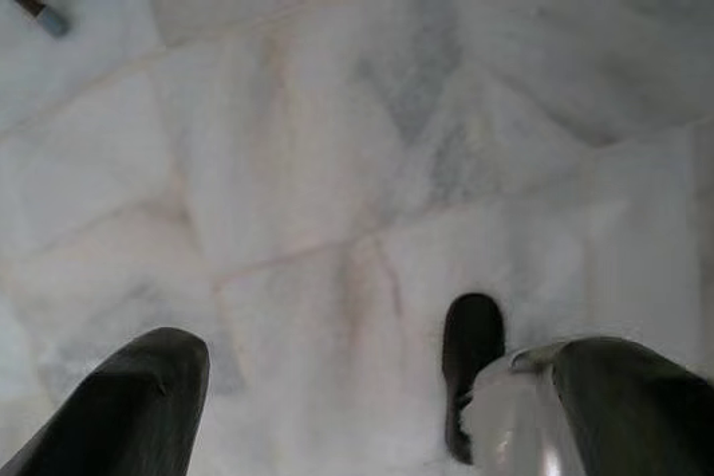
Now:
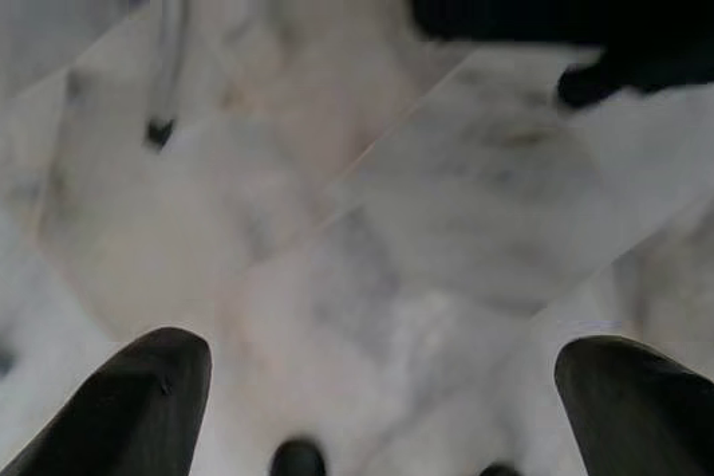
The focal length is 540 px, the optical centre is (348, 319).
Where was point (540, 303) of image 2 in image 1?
[616, 134]
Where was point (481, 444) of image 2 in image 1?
[489, 262]
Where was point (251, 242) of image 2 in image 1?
out of view
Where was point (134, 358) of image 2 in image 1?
on the gripper
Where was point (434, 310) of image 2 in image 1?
[489, 103]
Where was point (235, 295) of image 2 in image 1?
[288, 26]
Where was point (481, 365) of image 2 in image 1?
[520, 179]
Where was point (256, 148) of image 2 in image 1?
out of view
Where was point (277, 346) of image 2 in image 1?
[313, 91]
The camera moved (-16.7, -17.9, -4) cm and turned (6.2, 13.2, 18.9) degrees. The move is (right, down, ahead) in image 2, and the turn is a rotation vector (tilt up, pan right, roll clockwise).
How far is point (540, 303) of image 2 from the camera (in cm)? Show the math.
In image 1: (616, 134)
Lens distortion: small
Without the rotation = (616, 134) rotated by (-6.2, -13.2, -18.9) degrees = (414, 157)
Disparity in y = 157 − 303 = -146 px
Pixels from centre = 157 − 319 = -162 px
Depth = (focal length × move down − pixels from centre × move ahead) ÷ disparity = (540 × (-17.9) − (-162) × (-4)) ÷ (-146) = (-9666 − 648) ÷ (-146) = -10314 ÷ (-146) = 70.6 cm
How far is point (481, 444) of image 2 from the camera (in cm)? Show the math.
In image 1: (489, 262)
Lens distortion: small
Without the rotation = (489, 262) rotated by (-6.2, -13.2, -18.9) degrees = (347, 300)
Disparity in y = 300 − 444 = -144 px
Pixels from centre = 300 − 319 = -19 px
Depth = (focal length × move down − pixels from centre × move ahead) ÷ disparity = (540 × (-17.9) − (-19) × (-4)) ÷ (-144) = (-9666 − 76) ÷ (-144) = -9742 ÷ (-144) = 67.7 cm
